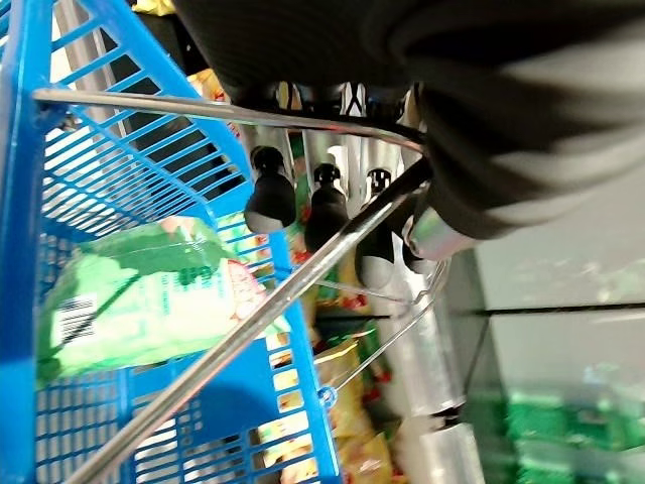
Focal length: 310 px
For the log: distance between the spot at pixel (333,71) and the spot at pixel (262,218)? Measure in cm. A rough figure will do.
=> Close to 6 centimeters.
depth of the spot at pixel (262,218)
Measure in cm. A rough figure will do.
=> Close to 12 centimeters.
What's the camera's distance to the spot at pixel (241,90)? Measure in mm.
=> That's 85 millimeters.
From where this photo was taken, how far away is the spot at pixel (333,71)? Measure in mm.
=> I'd estimate 70 millimeters.
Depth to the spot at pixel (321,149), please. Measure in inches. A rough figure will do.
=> Roughly 5 inches.
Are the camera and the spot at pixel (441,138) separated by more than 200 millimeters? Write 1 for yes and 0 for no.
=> 0
